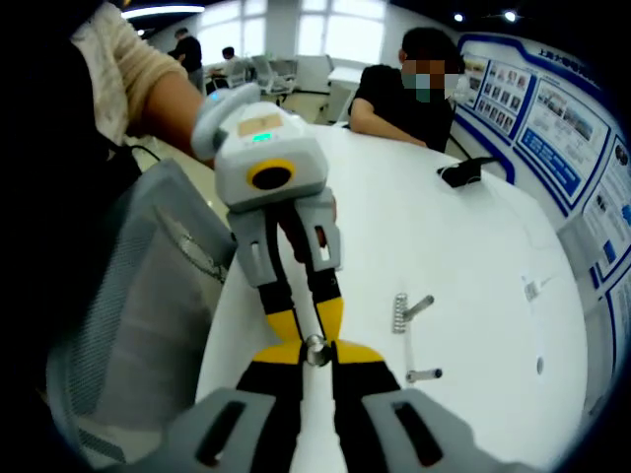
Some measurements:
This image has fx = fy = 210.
camera proximity pixel (187, 324) vs pixel (438, 369)	pixel (438, 369)
pixel (454, 271) distance to camera (centimeters)	29.3
depth to pixel (170, 179) (centimeters)	18.4
shallower of pixel (225, 230) and pixel (308, 406)	pixel (308, 406)
depth at pixel (444, 222) (centimeters)	36.4
